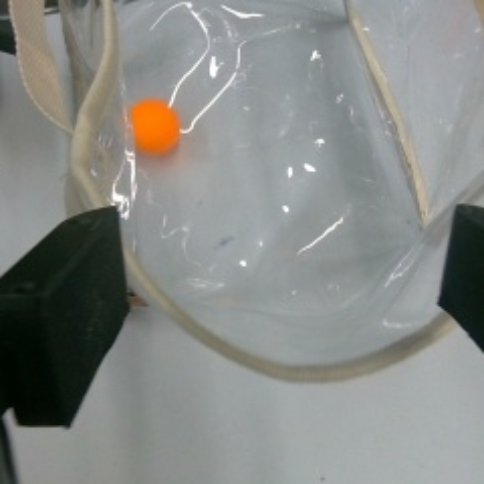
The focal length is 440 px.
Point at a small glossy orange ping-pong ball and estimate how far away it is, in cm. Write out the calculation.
Location: (152, 113)
Opposite edges: (155, 99), (155, 154)
Apparent size = 154 − 99 = 55 px
Actual size ≈ 4.0 cm
Distance = focal length × actual size ÷ apparent size = 440 × 4.0 ÷ 55 = 32.0 cm
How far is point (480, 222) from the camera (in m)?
0.093
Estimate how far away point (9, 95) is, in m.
0.363
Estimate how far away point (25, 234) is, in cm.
33.7
